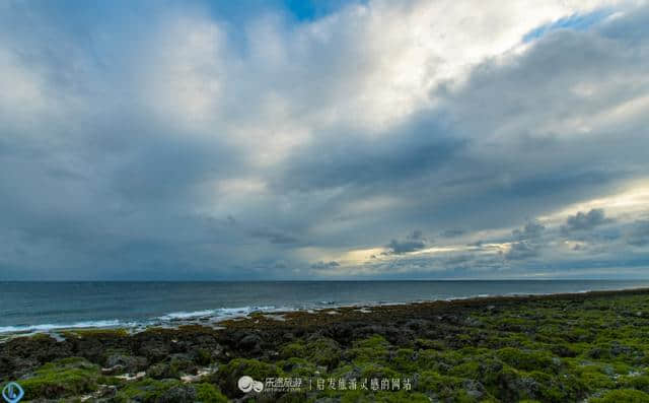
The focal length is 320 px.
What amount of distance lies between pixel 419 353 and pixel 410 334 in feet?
30.0

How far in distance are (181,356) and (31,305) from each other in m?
82.3

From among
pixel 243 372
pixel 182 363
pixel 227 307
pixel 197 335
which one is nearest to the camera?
pixel 243 372

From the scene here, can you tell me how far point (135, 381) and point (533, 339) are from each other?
2463 centimetres

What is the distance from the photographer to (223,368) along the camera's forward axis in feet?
51.7

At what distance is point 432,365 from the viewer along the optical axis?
15320mm

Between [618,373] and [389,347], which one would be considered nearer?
[618,373]

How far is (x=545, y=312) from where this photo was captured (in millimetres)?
39438

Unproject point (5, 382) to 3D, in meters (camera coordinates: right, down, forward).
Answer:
(-15.13, 8.56, 15.16)

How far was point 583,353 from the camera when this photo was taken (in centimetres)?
1791

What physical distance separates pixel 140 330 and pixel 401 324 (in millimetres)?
28543

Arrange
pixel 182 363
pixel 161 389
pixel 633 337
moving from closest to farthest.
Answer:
pixel 161 389 < pixel 182 363 < pixel 633 337

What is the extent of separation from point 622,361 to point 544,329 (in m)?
10.8

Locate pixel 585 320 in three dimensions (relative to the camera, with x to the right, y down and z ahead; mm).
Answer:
(24929, 11327, 30516)

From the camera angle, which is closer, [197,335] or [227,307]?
[197,335]

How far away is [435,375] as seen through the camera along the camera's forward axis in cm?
1366

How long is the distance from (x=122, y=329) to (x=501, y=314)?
44645mm

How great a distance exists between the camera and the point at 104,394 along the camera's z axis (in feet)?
43.3

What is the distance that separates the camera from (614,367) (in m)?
14.6

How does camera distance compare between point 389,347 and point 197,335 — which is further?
point 197,335

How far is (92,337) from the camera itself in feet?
97.0

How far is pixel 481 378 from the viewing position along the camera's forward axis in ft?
43.8

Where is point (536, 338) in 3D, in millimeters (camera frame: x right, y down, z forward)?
(14913, 9610, 22438)
